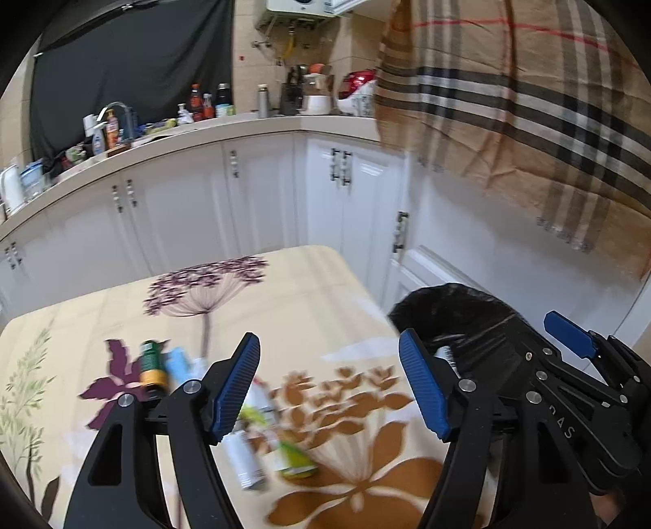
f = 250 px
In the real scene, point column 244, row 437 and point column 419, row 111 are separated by 56.0 centimeters, point to point.
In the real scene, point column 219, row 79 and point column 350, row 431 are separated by 168.3 centimeters, point to point.
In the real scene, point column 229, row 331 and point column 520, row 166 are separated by 44.3 centimeters, point to point.
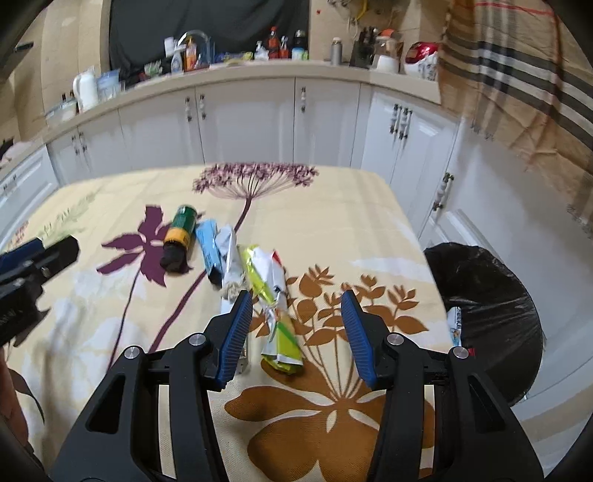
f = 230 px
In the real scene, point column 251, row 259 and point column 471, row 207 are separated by 52.8 centimeters, point to point.
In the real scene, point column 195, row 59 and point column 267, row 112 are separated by 82.4 centimeters, point to point.
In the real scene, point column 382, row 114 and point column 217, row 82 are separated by 71.0 centimeters, point to point.
